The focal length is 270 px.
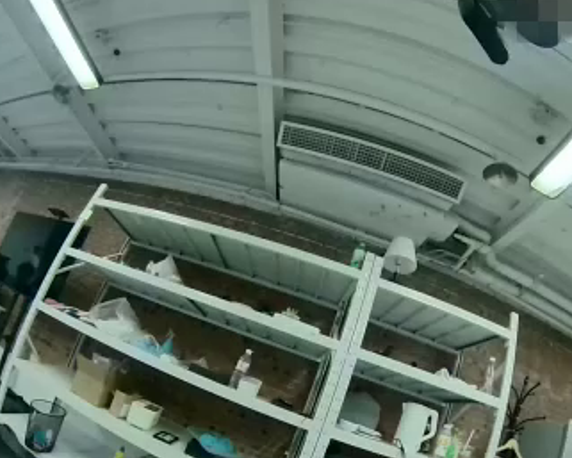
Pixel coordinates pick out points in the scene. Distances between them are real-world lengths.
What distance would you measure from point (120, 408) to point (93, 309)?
0.62 meters

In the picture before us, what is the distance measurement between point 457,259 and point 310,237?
50.50 inches

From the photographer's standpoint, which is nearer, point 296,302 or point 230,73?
point 230,73

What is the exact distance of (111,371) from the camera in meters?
1.14

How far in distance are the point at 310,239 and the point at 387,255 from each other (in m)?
0.81

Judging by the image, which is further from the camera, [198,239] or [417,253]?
[417,253]

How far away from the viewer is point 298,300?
1960 mm

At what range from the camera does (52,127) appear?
272.7cm

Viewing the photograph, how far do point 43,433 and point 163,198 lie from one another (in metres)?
2.19

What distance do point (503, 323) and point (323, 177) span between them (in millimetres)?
2027

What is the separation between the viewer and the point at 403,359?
1745mm

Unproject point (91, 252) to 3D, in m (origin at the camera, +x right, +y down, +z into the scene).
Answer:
(-1.822, 0.109, 2.218)

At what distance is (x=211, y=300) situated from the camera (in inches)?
52.16

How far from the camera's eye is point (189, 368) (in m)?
1.17

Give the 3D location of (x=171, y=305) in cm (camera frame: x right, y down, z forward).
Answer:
(-86.5, 54.3, 186.4)

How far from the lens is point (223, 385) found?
1.10 m

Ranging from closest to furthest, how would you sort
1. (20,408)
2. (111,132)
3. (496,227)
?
(20,408), (496,227), (111,132)

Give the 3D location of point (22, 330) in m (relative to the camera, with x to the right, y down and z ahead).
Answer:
(-1.688, 0.505, 1.181)

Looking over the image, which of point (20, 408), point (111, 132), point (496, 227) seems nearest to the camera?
point (20, 408)

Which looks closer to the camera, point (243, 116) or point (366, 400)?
point (366, 400)

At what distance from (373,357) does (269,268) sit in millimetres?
906

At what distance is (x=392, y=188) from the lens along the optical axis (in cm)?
190.0

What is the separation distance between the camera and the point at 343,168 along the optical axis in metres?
1.93
